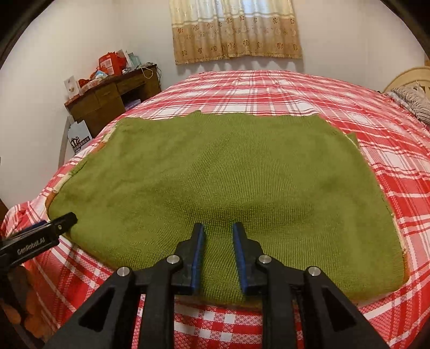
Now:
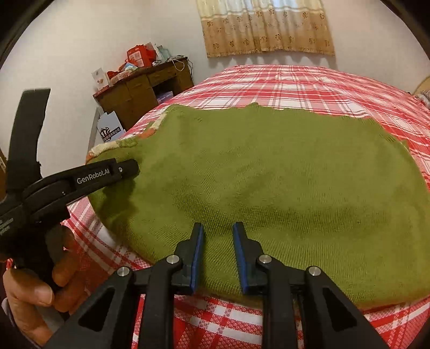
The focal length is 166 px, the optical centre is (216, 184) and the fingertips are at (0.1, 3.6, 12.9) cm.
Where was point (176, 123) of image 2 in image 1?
[121, 136]
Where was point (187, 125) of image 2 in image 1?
[131, 136]
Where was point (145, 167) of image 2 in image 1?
[98, 177]
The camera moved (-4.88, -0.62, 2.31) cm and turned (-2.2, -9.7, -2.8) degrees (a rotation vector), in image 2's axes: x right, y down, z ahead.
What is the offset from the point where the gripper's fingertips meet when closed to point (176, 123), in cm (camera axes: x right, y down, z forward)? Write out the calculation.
Same point in image 1: (121, 136)
Lens distortion: too large to triangulate
Estimated depth ≈ 23.7 cm
Right of the camera ≈ -6.1 cm
Down from the camera ≈ -9.4 cm
From the fingertips = (right, down, depth) − fingertips = (-6.1, -9.4, 23.7) − (0.1, 3.6, 12.9) = (-6.2, -13.0, 10.8) cm
If I closed now, would that point be between the fingertips? no
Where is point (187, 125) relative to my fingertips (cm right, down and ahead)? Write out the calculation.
Same point in image 1: (131, 136)
Lens distortion: too large to triangulate
Estimated depth ≈ 23.4 cm
Right of the camera ≈ -4.3 cm
Down from the camera ≈ -8.9 cm
From the fingertips = (right, down, depth) − fingertips = (-4.3, -8.9, 23.4) − (0.1, 3.6, 12.9) = (-4.4, -12.5, 10.5) cm
If I closed now, would that point be between the fingertips? no
